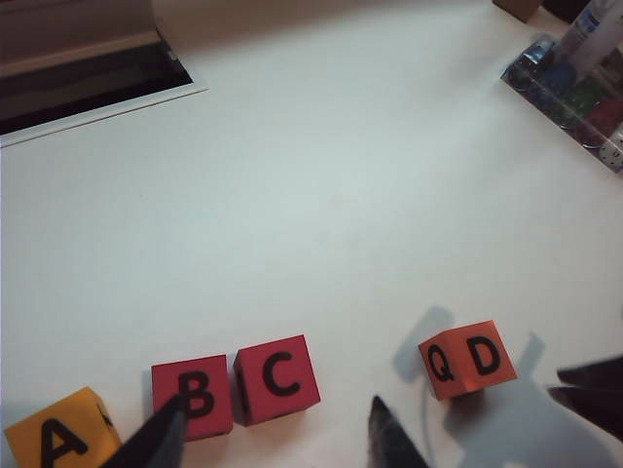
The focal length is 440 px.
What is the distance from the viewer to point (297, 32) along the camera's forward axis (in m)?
0.572

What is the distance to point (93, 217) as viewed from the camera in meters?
0.396

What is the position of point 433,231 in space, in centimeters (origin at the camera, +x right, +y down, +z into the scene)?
(12.3, -0.4, 47.9)

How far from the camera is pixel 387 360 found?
400 millimetres

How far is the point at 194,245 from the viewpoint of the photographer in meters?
0.406

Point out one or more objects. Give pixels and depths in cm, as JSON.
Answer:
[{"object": "yellow-orange cube", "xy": [59, 439], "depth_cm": 27.4}, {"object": "orange-red cube", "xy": [467, 359], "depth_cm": 36.3}]

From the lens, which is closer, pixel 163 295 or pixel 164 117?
pixel 163 295

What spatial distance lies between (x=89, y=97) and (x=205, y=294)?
0.799 feet

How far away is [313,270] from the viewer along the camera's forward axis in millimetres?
423

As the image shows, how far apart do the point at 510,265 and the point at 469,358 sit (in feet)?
0.525

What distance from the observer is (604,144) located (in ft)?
1.917

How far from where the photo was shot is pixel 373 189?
0.485 metres

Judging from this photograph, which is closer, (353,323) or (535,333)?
(353,323)

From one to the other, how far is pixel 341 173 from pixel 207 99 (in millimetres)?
167

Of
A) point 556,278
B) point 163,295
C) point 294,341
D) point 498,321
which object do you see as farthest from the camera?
point 556,278

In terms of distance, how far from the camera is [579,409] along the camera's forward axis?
28.6cm

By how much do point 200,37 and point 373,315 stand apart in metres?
0.381

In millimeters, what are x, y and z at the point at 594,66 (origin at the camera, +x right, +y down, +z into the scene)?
(384, -236, 620)
